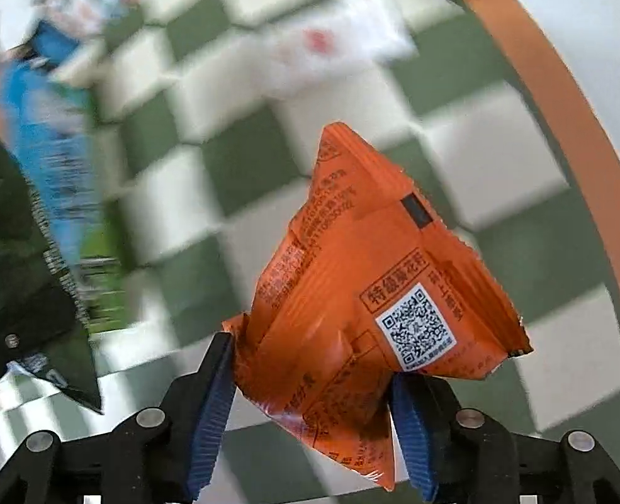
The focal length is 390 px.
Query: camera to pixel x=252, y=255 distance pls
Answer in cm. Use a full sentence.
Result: In this image, the depth of pixel x=252, y=255 is roughly 27.5 centimeters.
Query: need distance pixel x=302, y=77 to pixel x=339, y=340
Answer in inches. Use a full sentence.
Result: Going straight from pixel x=302, y=77 to pixel x=339, y=340 covers 8.9 inches.
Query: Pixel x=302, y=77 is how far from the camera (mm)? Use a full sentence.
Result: Pixel x=302, y=77 has a depth from the camera of 260 millimeters.
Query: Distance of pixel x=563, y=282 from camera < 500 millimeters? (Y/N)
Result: Y
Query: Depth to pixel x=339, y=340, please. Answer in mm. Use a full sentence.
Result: From the viewpoint of this photo, pixel x=339, y=340 is 89 millimeters away.
